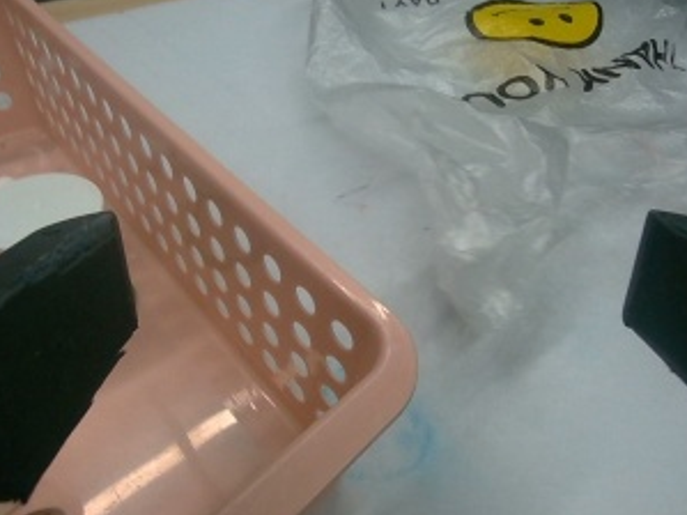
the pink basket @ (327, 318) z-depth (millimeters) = 133
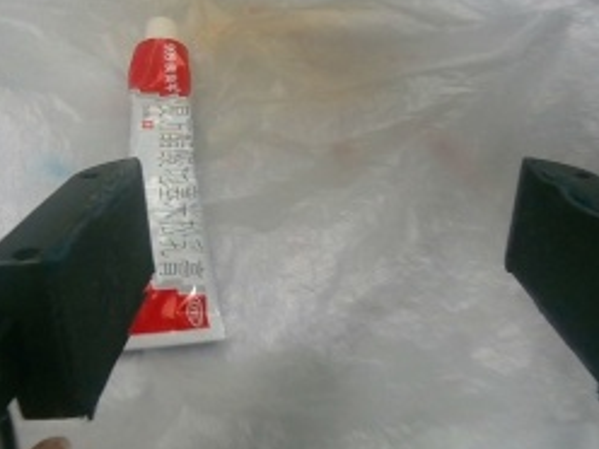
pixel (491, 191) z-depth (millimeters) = 206
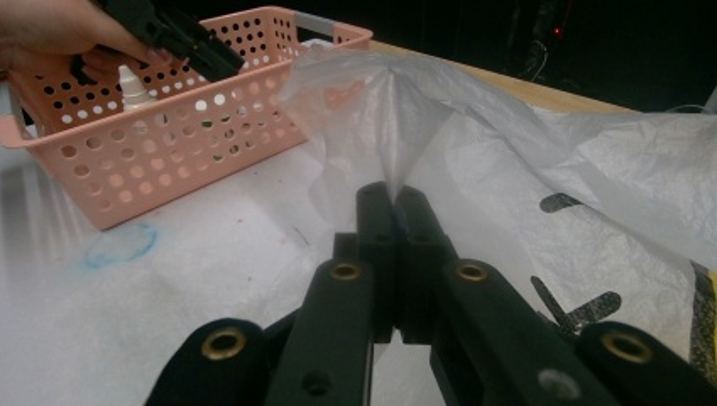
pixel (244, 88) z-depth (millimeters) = 288
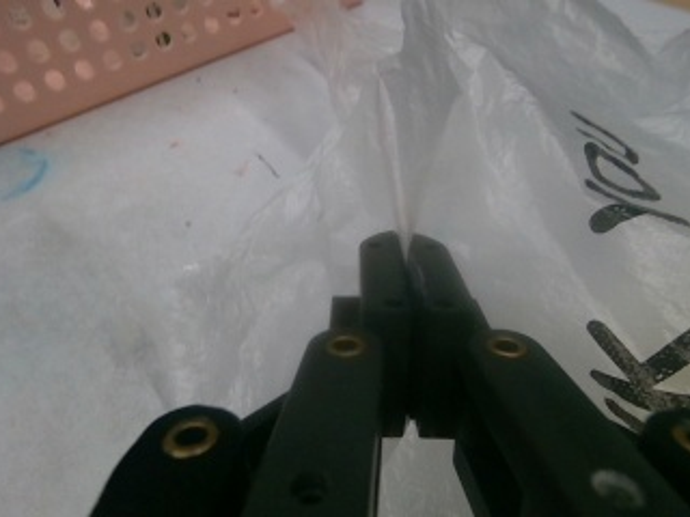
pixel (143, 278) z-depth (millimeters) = 179
